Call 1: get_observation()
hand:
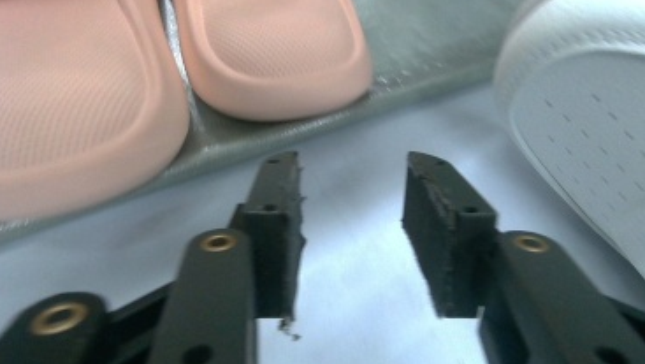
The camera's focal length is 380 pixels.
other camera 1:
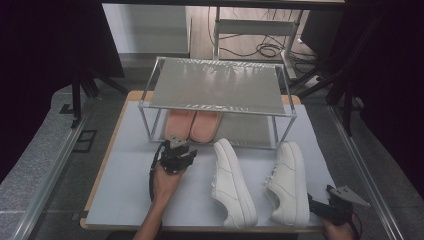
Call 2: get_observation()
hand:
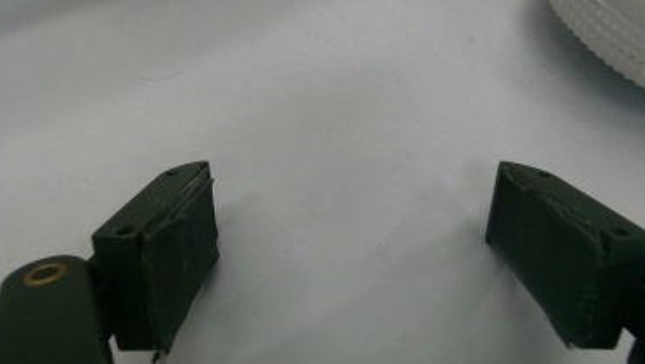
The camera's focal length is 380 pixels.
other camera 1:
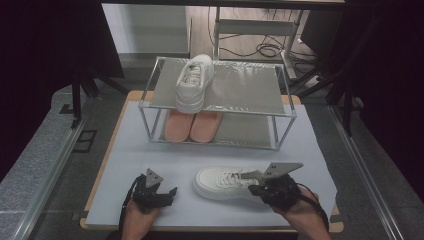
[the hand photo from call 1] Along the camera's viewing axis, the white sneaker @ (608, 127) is 115 mm out.
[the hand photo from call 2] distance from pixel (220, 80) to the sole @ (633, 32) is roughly 130 mm
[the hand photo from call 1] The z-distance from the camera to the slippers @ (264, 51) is 164 mm.
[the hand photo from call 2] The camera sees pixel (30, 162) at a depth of 119 mm.
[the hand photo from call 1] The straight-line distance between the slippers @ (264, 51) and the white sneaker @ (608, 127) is 129 mm.
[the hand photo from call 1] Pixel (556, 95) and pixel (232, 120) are 128 mm apart.
